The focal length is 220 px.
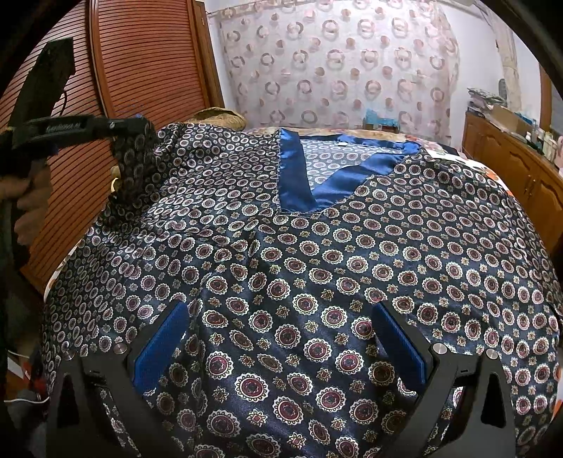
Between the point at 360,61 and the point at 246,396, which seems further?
the point at 360,61

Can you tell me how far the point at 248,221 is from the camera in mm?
190

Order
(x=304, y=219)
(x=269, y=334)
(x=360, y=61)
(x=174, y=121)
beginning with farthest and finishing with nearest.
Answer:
(x=360, y=61), (x=174, y=121), (x=304, y=219), (x=269, y=334)

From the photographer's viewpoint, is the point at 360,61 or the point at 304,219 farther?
the point at 360,61

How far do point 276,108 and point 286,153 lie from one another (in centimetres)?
187.3

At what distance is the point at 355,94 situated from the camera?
1.48 metres

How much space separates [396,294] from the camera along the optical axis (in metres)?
0.12

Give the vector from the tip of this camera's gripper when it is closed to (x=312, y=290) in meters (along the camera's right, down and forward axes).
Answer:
(0.018, -0.008, -0.004)

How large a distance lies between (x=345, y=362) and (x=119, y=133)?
0.27 meters

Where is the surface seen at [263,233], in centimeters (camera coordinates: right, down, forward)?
(-1.3, -0.7, 17.2)

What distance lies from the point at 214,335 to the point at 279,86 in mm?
2096

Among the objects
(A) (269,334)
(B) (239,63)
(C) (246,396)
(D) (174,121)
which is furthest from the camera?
(B) (239,63)

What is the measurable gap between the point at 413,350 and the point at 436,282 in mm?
71

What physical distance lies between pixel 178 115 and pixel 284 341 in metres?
1.18

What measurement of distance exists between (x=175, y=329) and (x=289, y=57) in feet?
6.89

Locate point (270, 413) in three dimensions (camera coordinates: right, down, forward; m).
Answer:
(-0.004, 0.073, 0.073)

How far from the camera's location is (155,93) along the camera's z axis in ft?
2.36

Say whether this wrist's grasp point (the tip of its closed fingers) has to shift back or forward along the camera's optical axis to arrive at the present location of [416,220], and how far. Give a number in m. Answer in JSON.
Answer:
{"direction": "forward", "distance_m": 0.030}

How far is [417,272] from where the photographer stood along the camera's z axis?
12.2cm

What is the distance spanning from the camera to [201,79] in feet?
3.14

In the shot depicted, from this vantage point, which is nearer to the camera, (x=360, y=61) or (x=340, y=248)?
(x=340, y=248)

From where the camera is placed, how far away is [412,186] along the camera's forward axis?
0.20 meters

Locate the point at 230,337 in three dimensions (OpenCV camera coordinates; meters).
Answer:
(-0.026, 0.051, 0.107)

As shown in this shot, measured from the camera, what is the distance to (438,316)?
0.317 feet

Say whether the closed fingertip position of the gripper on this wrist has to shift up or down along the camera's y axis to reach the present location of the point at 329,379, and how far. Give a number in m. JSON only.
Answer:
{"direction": "down", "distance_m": 0.029}

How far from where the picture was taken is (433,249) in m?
0.13

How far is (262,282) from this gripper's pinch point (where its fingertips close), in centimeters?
1.7
